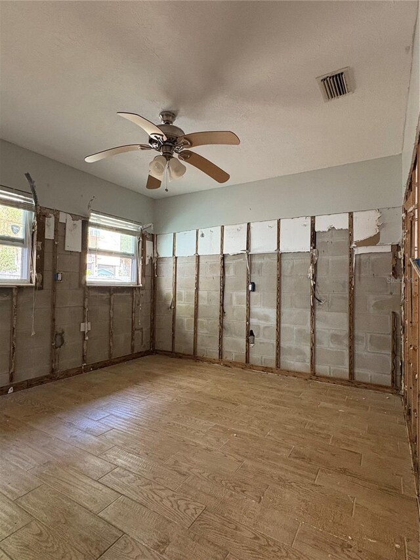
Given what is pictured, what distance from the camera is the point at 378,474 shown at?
1.91m

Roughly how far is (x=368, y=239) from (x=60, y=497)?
13.1 ft

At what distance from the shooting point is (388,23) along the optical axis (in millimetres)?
1792

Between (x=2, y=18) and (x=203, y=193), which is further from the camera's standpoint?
(x=203, y=193)

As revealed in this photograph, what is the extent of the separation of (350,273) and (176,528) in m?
3.37

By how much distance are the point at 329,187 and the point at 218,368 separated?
3143mm

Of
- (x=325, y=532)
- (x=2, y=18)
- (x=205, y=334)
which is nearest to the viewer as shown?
(x=325, y=532)

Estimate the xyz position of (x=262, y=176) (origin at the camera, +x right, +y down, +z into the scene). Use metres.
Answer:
(0.80, -1.57, 4.35)

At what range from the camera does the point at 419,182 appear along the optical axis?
174 cm

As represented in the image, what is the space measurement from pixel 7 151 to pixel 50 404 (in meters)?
2.92

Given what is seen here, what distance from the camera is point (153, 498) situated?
1667 millimetres

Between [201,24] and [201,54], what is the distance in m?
0.23

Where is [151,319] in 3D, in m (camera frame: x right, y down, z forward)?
(-1.11, 0.75, 5.39)

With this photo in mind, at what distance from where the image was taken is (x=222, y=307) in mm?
4727

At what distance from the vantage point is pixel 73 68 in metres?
2.20

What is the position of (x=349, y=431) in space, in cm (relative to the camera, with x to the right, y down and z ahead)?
(122, 133, 250)

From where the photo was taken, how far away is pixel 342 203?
387cm

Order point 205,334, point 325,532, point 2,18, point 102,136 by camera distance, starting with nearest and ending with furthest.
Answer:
point 325,532 < point 2,18 < point 102,136 < point 205,334

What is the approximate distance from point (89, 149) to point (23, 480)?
335 centimetres

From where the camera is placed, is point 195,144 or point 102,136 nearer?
point 195,144

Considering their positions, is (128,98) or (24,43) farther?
(128,98)

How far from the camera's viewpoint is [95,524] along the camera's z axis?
148 centimetres

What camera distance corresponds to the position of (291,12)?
171 cm
